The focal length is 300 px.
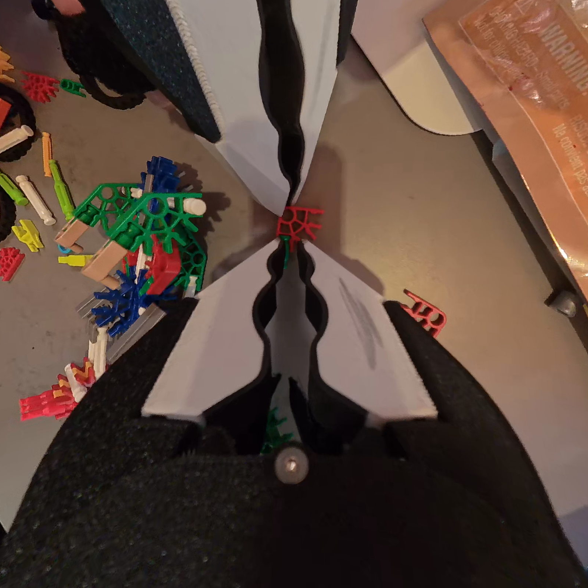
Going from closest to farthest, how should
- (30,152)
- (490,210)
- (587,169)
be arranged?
1. (587,169)
2. (490,210)
3. (30,152)

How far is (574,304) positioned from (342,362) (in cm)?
13.0

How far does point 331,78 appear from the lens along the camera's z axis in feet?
0.353

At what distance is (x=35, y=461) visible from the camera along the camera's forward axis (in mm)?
216

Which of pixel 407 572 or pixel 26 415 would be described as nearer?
pixel 407 572

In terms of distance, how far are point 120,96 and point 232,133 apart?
118 millimetres

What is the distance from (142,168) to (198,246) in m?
0.059

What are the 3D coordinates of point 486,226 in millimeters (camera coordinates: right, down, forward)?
(94, -34, 144)

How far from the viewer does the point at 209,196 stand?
0.165 metres

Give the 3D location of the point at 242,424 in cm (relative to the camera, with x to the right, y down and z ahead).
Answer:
(-1.2, 3.1, 7.3)

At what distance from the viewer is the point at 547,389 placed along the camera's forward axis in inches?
6.01

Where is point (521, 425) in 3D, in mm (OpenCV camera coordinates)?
(116, 67, 158)

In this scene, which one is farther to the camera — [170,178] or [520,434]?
[520,434]

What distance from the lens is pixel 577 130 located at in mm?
116

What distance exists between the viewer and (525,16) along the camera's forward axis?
11.7cm

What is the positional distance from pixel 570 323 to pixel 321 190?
13.8 cm

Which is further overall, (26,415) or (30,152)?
(30,152)

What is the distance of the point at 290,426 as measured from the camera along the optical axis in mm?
180

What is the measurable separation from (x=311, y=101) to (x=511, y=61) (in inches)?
3.57

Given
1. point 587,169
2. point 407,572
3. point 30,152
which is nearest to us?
point 407,572

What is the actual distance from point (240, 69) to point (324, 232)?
88 millimetres

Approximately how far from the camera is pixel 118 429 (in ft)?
0.204

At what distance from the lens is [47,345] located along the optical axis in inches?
7.83
